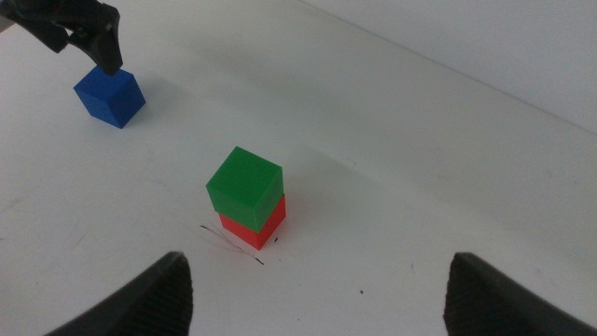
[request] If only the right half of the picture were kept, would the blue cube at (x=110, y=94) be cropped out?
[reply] Yes
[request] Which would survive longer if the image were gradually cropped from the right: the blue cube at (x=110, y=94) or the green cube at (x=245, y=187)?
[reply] The blue cube
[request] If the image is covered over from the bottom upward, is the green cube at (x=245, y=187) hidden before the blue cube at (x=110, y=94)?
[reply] Yes
